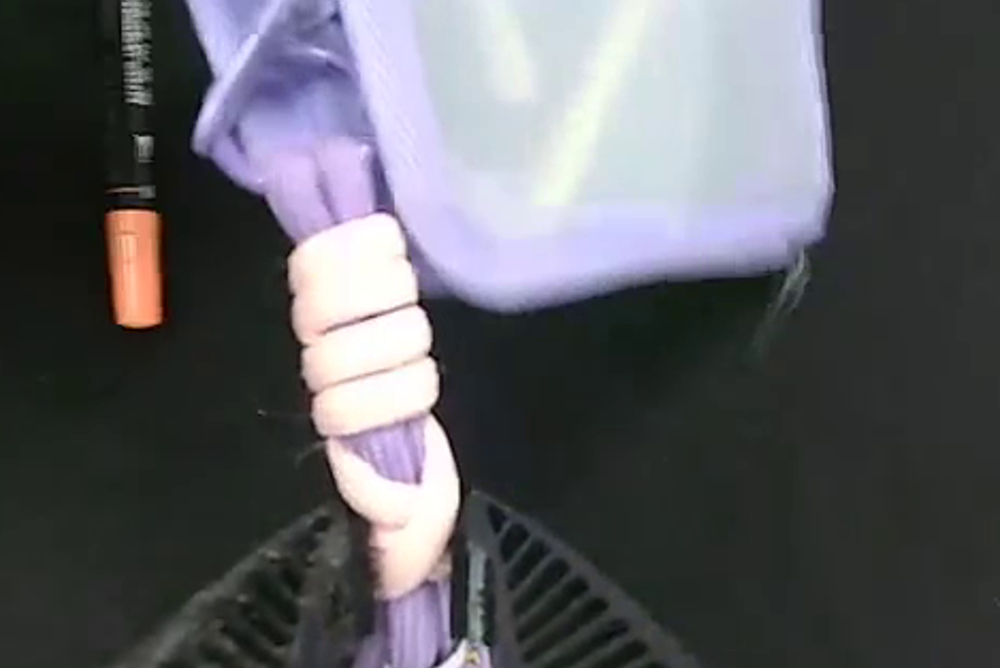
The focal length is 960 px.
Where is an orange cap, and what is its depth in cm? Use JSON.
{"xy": [135, 229], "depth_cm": 21.6}
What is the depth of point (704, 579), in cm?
28.4
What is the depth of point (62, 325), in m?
0.218
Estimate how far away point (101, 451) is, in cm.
22.1
